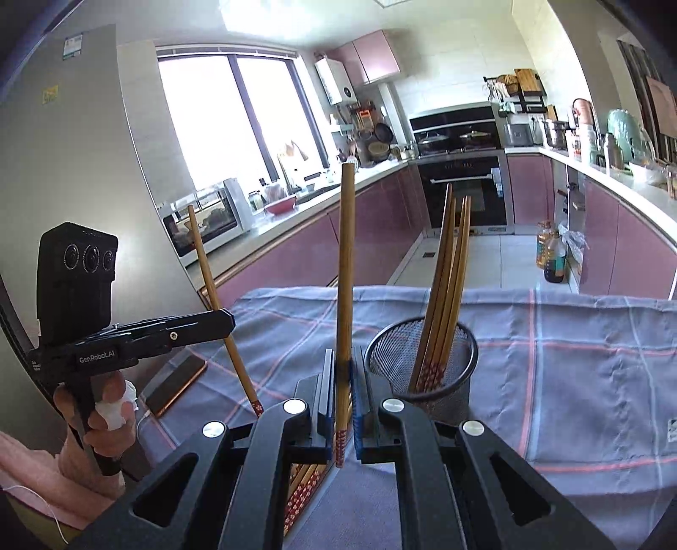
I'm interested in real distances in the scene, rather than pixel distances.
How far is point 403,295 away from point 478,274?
1.51 metres

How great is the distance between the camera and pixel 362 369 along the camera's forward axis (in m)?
0.10

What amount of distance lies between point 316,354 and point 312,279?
769mm

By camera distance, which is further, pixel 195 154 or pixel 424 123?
pixel 424 123

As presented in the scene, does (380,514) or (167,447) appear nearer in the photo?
(380,514)

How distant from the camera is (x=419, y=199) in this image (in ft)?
7.32

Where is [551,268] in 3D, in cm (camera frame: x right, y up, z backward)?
(133.7, 15.5, -123.4)

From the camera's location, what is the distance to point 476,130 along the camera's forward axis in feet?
5.96

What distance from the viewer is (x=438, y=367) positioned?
19.4cm

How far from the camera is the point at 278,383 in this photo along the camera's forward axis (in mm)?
334

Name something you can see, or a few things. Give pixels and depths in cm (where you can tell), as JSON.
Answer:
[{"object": "mesh cup", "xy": [461, 381]}, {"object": "grey plaid cloth", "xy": [593, 360]}, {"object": "phone", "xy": [176, 383], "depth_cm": 38.2}]

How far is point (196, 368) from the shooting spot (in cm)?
40.4

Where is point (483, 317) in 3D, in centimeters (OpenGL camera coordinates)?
(18.9, -3.2, -30.5)

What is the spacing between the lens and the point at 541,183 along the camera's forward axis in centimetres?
150.7

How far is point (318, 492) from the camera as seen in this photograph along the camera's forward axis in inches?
7.35

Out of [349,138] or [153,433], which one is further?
[349,138]

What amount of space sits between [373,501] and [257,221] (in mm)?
1227

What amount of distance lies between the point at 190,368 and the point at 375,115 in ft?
9.46
